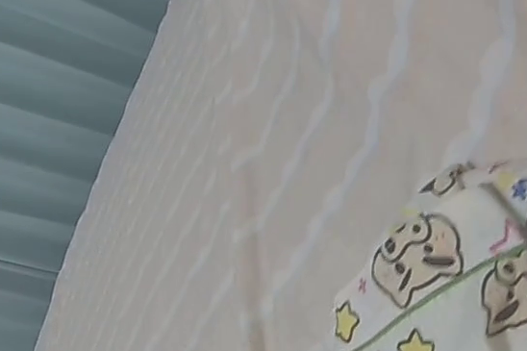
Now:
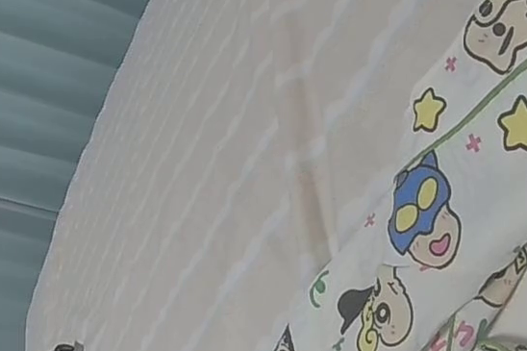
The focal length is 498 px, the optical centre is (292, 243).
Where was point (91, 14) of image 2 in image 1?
[84, 84]
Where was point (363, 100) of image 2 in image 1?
[301, 275]
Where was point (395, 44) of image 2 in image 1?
[327, 230]
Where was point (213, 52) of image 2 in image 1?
[189, 167]
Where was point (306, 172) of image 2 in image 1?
[256, 329]
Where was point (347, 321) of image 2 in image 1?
out of view
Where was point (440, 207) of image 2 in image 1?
out of view
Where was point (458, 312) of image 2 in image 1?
out of view
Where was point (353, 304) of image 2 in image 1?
out of view
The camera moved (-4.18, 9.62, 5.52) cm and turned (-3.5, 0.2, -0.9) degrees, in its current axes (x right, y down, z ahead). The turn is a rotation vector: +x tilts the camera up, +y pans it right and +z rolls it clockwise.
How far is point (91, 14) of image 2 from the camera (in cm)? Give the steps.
In image 1: (84, 84)
Lens distortion: too large to triangulate
Depth ≈ 140.9 cm
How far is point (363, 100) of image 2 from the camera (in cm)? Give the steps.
In image 1: (301, 275)
Lens distortion: small
Corrected for the turn = (301, 275) rotated by (3.5, -0.2, 0.9) degrees = (299, 245)
Disparity in y = 245 − 100 = 145 px
Pixels from centre = 245 − 243 = 2 px
Depth = (focal length × move down − pixels from centre × move ahead) / disparity = (498 × 9.62 − 2 × 5.52) / 145 = (4790.76 − 11.04) / 145 = 4779.72 / 145 = 33.0 cm
